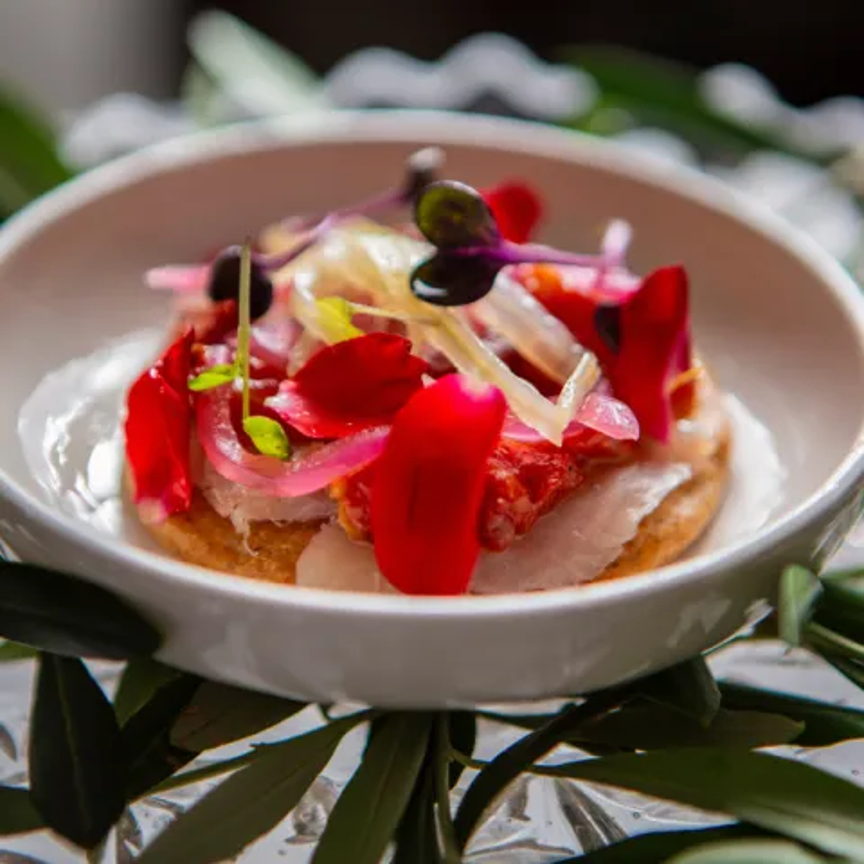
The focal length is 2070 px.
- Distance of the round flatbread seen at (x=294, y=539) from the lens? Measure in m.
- 0.262 m
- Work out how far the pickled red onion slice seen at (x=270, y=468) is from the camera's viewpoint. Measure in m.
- 0.260 m
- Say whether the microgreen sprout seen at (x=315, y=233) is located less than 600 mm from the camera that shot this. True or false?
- true
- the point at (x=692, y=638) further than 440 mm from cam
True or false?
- false
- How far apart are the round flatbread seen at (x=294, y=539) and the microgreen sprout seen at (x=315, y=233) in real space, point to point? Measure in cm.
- 5.6 cm
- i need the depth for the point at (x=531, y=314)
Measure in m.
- 0.281 m
